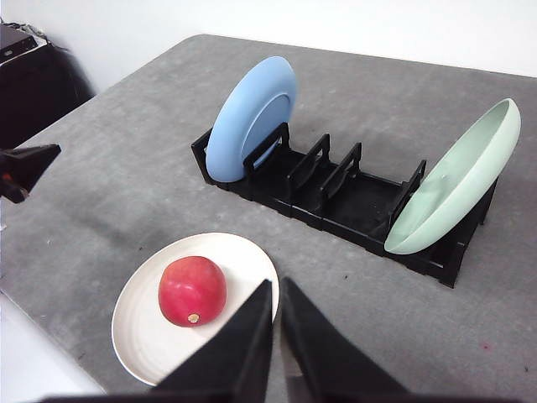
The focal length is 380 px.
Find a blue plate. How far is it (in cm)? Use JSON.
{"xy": [260, 104], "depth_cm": 48.7}
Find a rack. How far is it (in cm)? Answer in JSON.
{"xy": [346, 201], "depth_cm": 54.4}
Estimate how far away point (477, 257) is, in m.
0.457
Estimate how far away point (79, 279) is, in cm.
53.6
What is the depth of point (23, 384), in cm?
43.8
